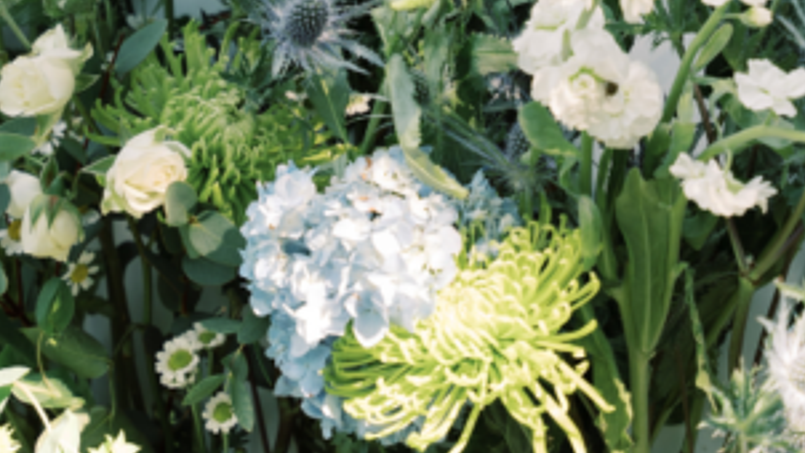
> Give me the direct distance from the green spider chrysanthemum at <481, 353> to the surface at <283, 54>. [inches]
about 6.4 inches
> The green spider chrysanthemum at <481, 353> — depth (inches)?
about 45.9 inches
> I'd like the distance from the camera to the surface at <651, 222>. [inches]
about 46.6 inches
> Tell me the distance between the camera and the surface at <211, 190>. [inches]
about 48.6 inches
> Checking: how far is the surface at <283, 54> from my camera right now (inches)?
about 49.0 inches
